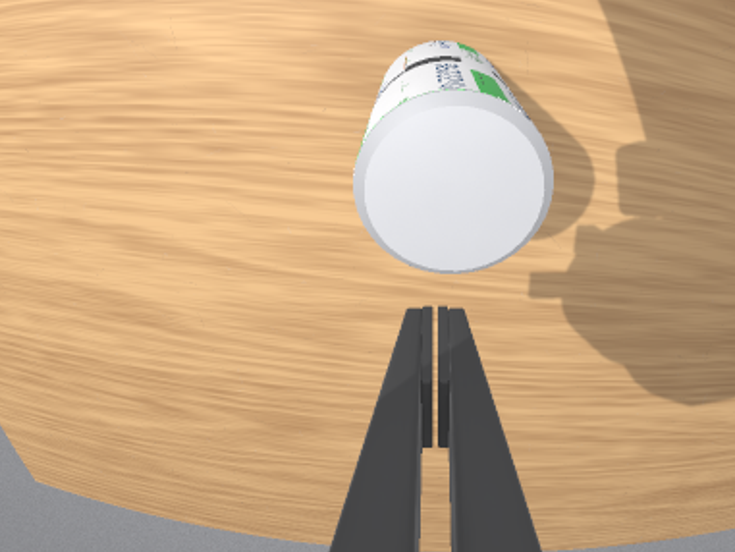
Measure the sideways offset of the can at (450, 163) from the jaws. Give it in centimeters. 0.5cm right
Looking at this photo, what's the depth of the can at (450, 163) in centimeters? approximately 15.9cm
